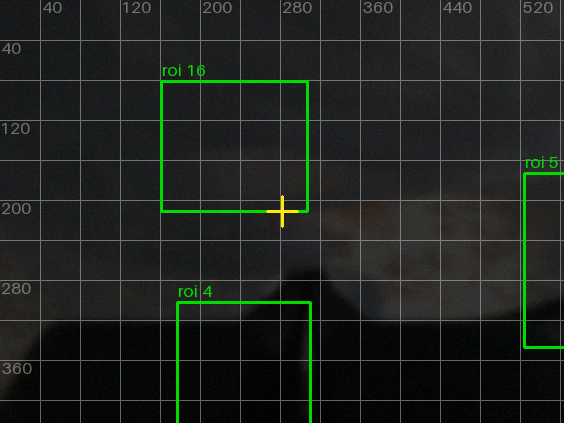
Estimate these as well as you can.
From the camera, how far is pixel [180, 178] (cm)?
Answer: 21.7 centimetres
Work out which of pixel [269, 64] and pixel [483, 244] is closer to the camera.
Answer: pixel [269, 64]
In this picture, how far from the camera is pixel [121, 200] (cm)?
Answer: 20.5 centimetres
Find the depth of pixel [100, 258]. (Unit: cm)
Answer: 20.4 centimetres
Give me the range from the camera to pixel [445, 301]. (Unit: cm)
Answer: 27.7 centimetres
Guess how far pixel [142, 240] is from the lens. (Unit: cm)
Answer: 20.7 centimetres
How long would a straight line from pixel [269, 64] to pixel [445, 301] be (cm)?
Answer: 20.9 centimetres
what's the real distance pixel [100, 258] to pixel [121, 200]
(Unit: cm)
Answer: 3.2 centimetres
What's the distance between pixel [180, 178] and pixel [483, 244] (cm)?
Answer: 23.2 centimetres
